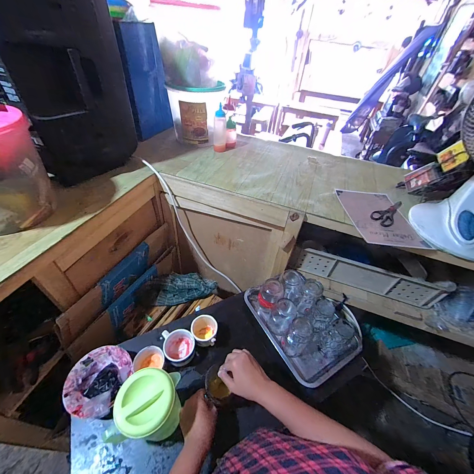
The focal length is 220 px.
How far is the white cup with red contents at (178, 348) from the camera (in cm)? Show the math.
Opposite edges: (178, 329), (178, 367)
Physical span parallel to the image plane ≈ 11.1 cm
Span in pixels = 367 - 329 = 38 px
Depth = focal length × physical span / span in pixels = 220 × 11.1 / 38 = 64.3 cm
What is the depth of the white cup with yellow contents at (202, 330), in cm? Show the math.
Opposite edges: (204, 314), (204, 347)
Physical span parallel to the image plane ≈ 10.0 cm
Span in pixels = 347 - 314 = 33 px
Depth = focal length × physical span / span in pixels = 220 × 10.0 / 33 = 66.7 cm
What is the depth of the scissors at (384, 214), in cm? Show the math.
Opposite edges: (369, 216), (401, 204)
Physical span parallel to the image plane ≈ 12.0 cm
Span in pixels = √((401 - 369)² + (216 - 204)²) = 34 px
Depth = focal length × physical span / span in pixels = 220 × 12.0 / 34 = 77.6 cm
